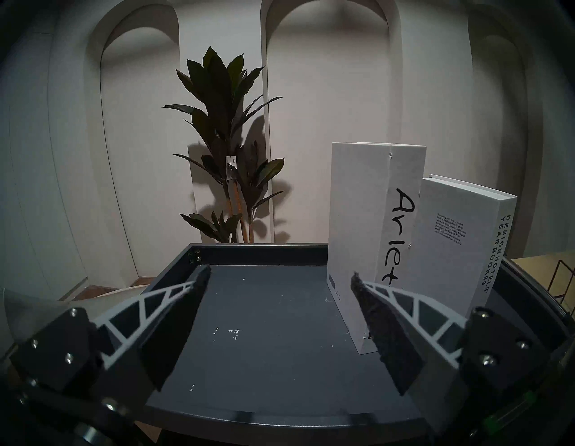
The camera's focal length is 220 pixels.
Tell me the distance from the viewpoint to the surface at <246, 223>.
A. 76 centimeters
B. 143 centimeters
-> B
Compute the norm of the vector from the surface at <203, 373> to the surface at <363, 301>.
A. 27 centimeters
B. 18 centimeters
-> A
Which of the surface at <203, 373> and the surface at <116, 246> is at the front, depth-wise?
A. the surface at <203, 373>
B. the surface at <116, 246>
-> A
how far away is the surface at <363, 301> from the camera in this shot
A. 21 centimeters
B. 10 centimeters
-> B
How much larger is the depth of the surface at <284, 203> than that of the surface at <192, 133>?
A. 30 centimeters
B. 52 centimeters
-> A
Range to the surface at <254, 316>?
A. 36 centimeters
B. 156 centimeters
C. 75 centimeters
-> A
